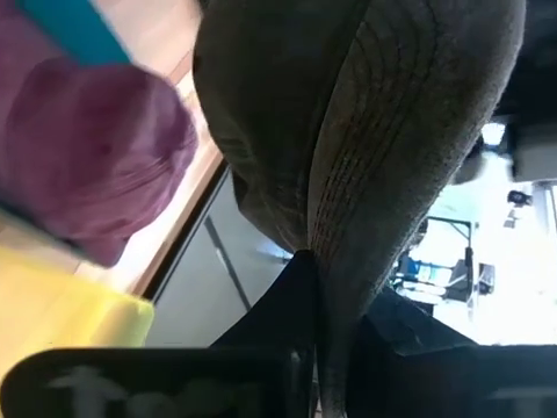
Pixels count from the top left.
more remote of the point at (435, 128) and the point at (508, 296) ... the point at (508, 296)
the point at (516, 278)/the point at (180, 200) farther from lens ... the point at (516, 278)
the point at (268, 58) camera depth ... 0.112 meters
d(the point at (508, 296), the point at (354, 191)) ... 3.870 meters
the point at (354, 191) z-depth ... 0.086 meters
